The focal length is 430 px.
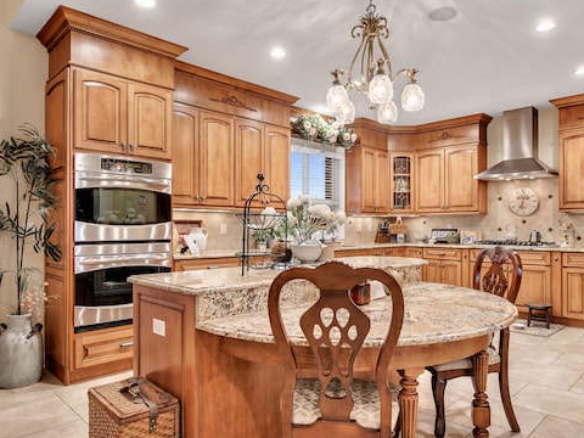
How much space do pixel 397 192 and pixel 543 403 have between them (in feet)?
14.2

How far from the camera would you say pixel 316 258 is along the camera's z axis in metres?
2.41

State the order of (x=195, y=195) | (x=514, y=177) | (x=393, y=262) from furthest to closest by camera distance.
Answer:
(x=514, y=177) > (x=195, y=195) > (x=393, y=262)

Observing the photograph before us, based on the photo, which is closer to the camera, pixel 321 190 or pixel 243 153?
pixel 243 153

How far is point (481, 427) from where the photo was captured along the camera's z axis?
2267mm

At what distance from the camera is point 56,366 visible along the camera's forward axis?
3493 millimetres

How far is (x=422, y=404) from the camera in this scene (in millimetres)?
2845

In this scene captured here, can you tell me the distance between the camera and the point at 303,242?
2403 millimetres

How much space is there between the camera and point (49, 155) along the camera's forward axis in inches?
137

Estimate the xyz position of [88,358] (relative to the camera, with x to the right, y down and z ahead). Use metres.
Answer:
(-1.58, 1.08, 3.38)

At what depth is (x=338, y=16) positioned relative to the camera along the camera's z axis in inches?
128

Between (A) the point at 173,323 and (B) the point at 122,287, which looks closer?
(A) the point at 173,323

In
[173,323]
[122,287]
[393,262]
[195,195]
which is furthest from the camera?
[195,195]

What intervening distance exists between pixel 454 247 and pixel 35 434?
5036 millimetres

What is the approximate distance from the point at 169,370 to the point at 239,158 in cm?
311

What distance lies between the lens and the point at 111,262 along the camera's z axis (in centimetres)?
349

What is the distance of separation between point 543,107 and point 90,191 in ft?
18.4

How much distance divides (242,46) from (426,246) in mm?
3863

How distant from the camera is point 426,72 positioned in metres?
4.37

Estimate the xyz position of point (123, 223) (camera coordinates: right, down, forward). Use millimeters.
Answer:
(-1372, 36, 3558)

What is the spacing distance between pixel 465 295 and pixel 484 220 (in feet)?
14.1

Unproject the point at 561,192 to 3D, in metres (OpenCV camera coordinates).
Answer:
(3.43, -0.33, 5.23)
